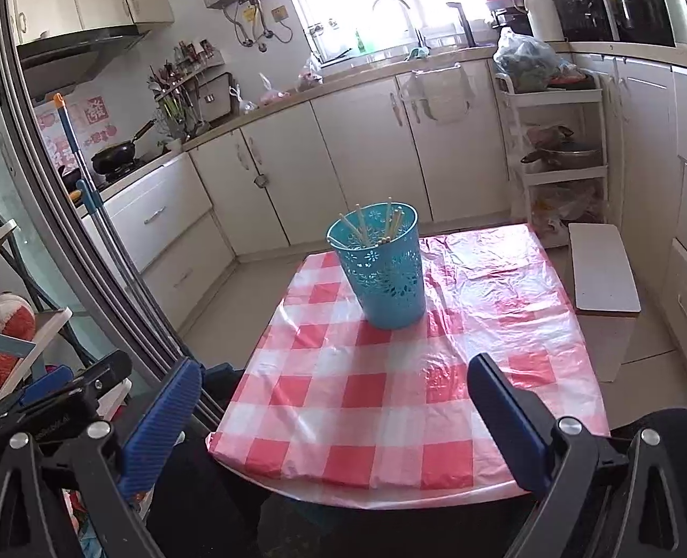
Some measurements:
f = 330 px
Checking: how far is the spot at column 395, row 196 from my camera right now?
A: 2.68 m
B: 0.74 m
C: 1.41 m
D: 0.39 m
C
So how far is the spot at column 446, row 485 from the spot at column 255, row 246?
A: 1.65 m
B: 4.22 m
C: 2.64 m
A
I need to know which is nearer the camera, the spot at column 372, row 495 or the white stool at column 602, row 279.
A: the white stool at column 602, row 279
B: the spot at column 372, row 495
B
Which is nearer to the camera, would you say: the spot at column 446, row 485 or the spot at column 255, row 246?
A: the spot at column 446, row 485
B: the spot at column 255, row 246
A
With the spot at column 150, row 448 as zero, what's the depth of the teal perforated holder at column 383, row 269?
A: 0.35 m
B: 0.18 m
A
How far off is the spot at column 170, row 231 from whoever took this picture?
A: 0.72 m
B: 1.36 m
B
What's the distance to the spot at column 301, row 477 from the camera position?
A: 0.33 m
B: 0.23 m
A
